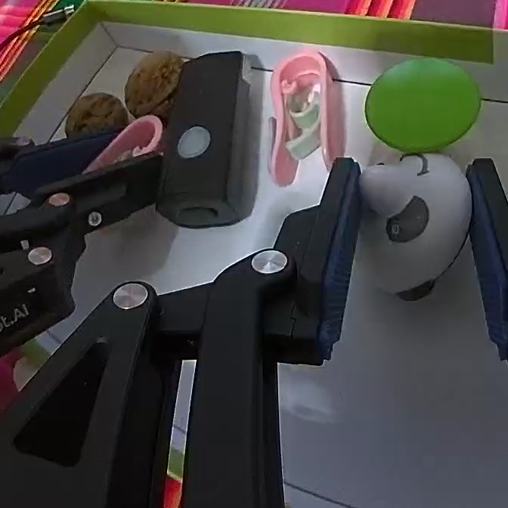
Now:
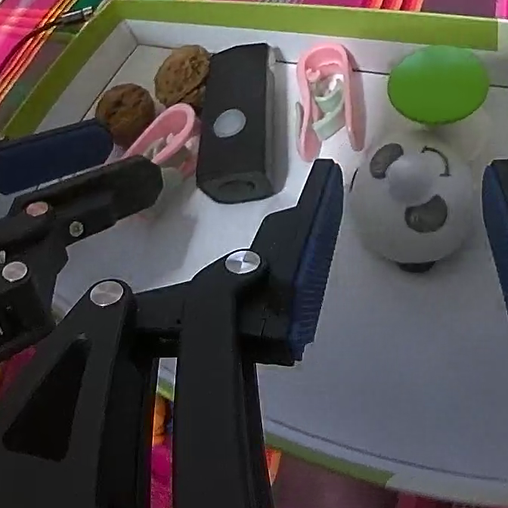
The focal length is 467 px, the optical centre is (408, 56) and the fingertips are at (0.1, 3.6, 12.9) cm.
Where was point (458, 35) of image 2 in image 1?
[449, 46]
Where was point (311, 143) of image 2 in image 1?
[283, 164]
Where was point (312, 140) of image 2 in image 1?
[285, 160]
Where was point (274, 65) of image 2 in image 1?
[249, 73]
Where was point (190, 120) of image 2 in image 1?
[157, 134]
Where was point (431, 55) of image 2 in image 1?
[417, 68]
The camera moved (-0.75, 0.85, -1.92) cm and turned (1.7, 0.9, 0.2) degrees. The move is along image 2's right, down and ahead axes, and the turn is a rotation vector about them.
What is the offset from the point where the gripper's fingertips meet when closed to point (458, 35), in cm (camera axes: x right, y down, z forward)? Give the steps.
Same point in image 1: (449, 46)
Lens distortion: small
Corrected for the turn = (449, 46) rotated by (-1.7, -0.9, -0.2) degrees = (442, 60)
Disparity in y = 60 - 35 = 25 px
Pixels from centre = 60 - 56 = 4 px
Depth = (focal length * move down - pixels from centre * move ahead) / disparity = (467 * 0.85 - 4 * (-1.92)) / 25 = (396.95 - (-7.68)) / 25 = 404.63 / 25 = 16.2 cm
Right of the camera = (x - centre x) * depth / focal length = (458 - 408) * 16.2 / 467 = 1.7 cm
Down from the camera = (y - centre y) * depth / focal length = (35 - 56) * 16.2 / 467 = -0.7 cm
Offset = (right, down, depth) - fingertips = (1.7, -0.7, 16.2) - (0.1, 3.6, 12.9) = (1.6, -4.3, 3.3) cm
If I closed now, would that point be between the fingertips? no
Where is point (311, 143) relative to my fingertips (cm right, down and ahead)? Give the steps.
Same point in image 1: (283, 164)
Lens distortion: small
Corrected for the turn = (283, 164) rotated by (-1.7, -0.9, -0.2) degrees = (275, 180)
Disparity in y = 180 - 143 = 37 px
Pixels from centre = 180 - 56 = 124 px
Depth = (focal length * move down - pixels from centre * move ahead) / disparity = (467 * 0.85 - 124 * (-1.92)) / 37 = (396.95 - (-238.08)) / 37 = 635.03 / 37 = 17.2 cm
Right of the camera ~ -3.7 cm
Down from the camera ~ 3.3 cm
Offset = (right, down, depth) - fingertips = (-3.7, 3.3, 17.2) - (0.1, 3.6, 12.9) = (-3.8, -0.3, 4.3) cm
If I closed now, would that point be between the fingertips? no
